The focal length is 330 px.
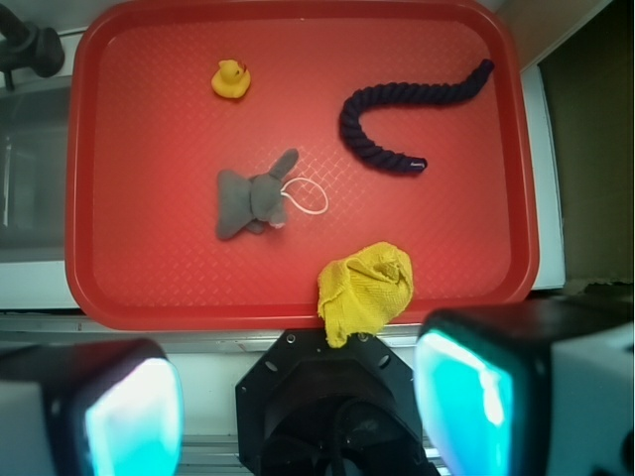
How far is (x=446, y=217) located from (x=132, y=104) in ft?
1.01

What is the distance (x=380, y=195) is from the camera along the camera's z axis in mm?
294

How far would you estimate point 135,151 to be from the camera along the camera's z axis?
0.956ft

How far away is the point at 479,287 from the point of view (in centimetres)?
29.0

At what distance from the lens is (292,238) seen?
290 mm

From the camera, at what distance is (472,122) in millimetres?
300

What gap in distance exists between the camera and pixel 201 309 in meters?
0.28

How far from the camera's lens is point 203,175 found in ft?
0.96

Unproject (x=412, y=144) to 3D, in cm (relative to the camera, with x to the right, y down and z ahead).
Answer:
(10.1, -9.0, 29.7)

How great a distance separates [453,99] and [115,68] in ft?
1.05

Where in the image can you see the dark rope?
[398, 95]

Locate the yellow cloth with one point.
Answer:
(366,291)

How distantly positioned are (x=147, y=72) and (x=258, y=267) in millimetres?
210

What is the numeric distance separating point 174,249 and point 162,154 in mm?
87

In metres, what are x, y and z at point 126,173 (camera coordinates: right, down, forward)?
(-0.158, -0.063, 0.290)

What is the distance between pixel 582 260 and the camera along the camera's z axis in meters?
0.29
